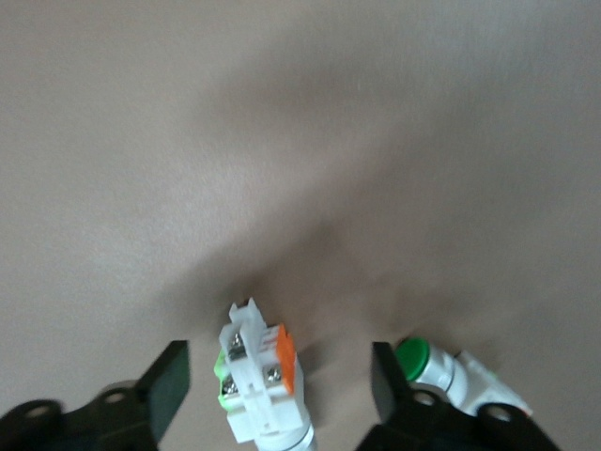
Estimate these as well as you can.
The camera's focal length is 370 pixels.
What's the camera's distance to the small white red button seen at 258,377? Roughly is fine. Maybe 15 cm.
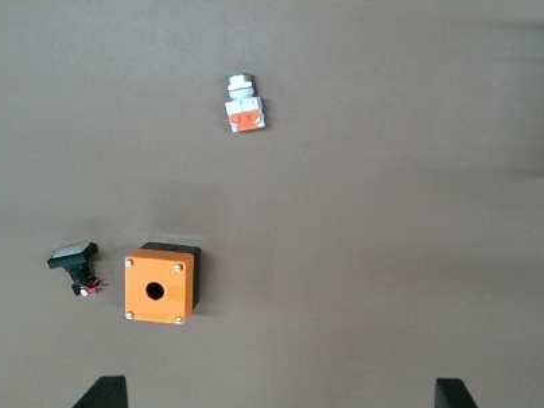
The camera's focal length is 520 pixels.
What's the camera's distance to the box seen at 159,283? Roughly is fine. Maybe 61 cm.
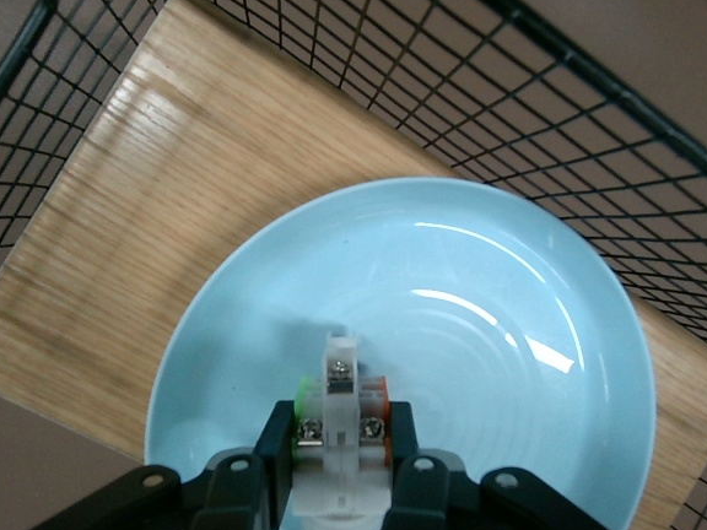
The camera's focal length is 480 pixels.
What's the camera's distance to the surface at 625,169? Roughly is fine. Maybe 35 cm.
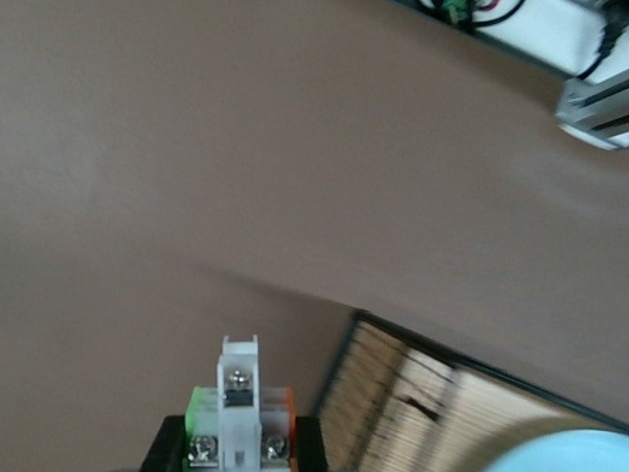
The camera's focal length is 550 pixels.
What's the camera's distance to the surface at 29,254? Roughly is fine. Maybe 48 cm.
